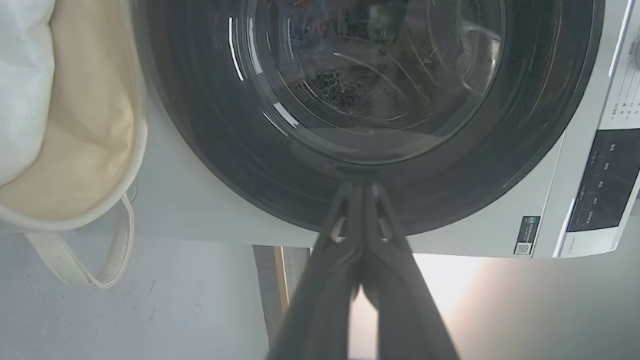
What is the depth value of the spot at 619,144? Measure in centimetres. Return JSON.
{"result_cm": 36.6}
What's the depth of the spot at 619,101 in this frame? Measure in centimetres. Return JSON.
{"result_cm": 34.3}
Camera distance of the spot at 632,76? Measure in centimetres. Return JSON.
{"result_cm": 32.6}
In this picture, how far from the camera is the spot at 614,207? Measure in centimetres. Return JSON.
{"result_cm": 40.9}
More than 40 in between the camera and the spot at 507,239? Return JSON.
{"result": false}
